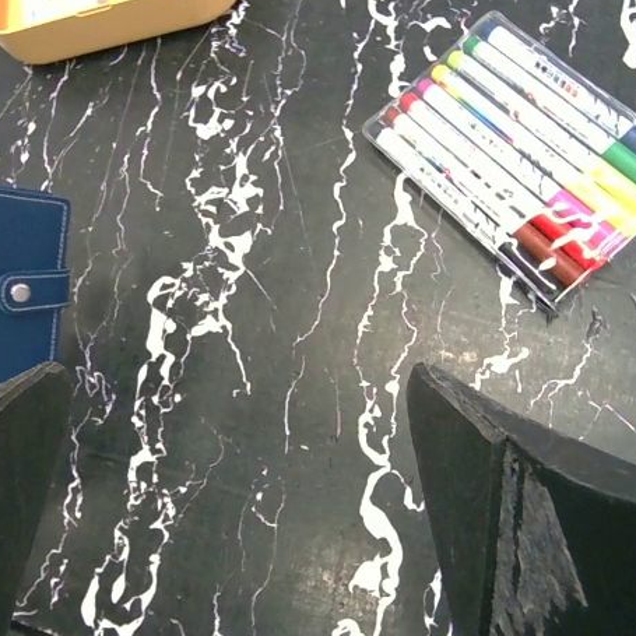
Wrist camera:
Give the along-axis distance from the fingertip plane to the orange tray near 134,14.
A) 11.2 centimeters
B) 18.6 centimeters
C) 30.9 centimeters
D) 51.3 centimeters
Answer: C)
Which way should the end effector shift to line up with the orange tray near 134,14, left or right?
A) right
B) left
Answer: B)
